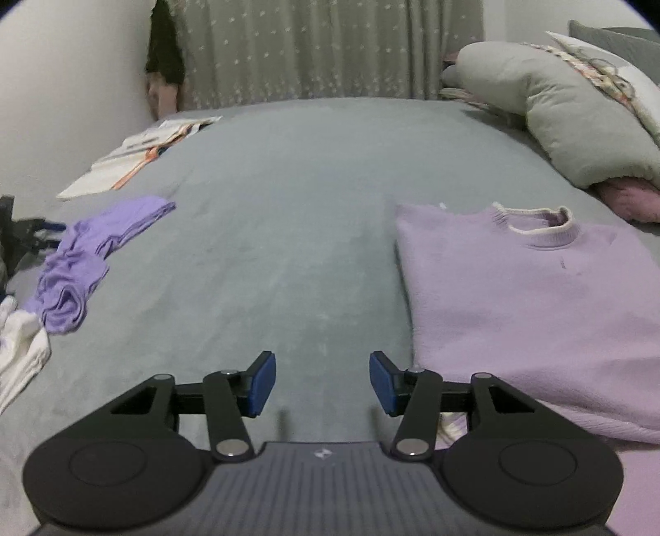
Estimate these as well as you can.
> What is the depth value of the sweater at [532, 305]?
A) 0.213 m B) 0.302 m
A
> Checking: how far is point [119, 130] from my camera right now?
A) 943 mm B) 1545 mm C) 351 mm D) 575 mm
B
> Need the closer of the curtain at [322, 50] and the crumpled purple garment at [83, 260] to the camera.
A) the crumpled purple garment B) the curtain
A
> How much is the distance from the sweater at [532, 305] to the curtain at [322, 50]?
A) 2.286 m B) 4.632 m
A
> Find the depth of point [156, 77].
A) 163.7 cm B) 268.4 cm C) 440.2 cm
A
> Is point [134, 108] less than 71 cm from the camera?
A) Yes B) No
B
